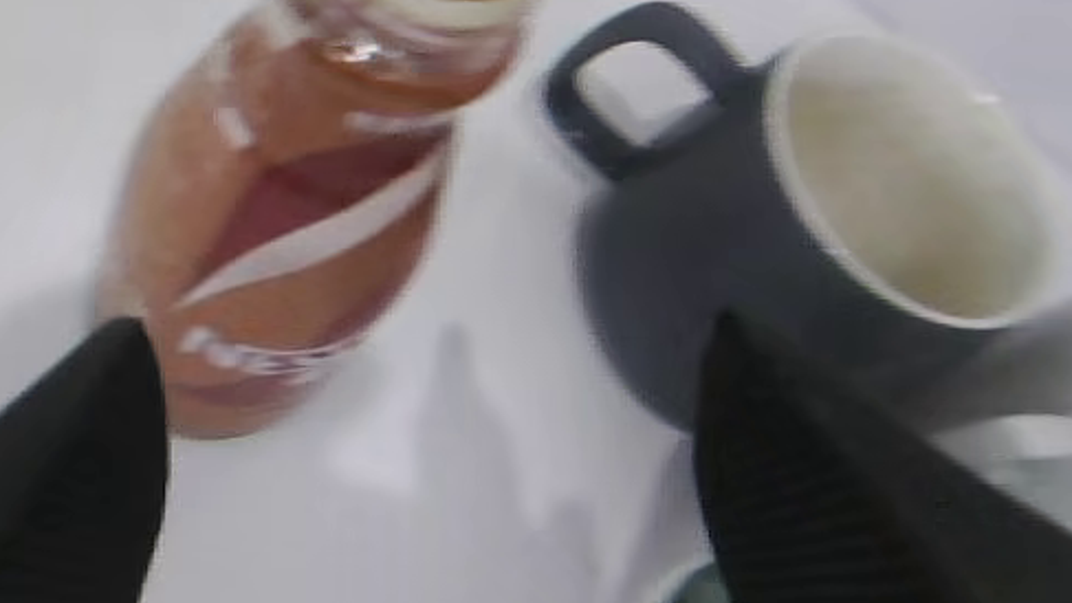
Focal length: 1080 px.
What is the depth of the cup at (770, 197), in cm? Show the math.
True size ≈ 12.1 cm
Opposite edges: (581, 230), (1032, 154)
Size in pixels = √((1032 - 581)² + (230 - 154)²) = 457 px
Distance from the camera = focal length · true size / size in pixels = 1080 · 12.1 / 457 = 28.6 cm
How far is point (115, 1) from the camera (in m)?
0.315
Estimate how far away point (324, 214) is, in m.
0.177
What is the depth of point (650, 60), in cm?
36.4
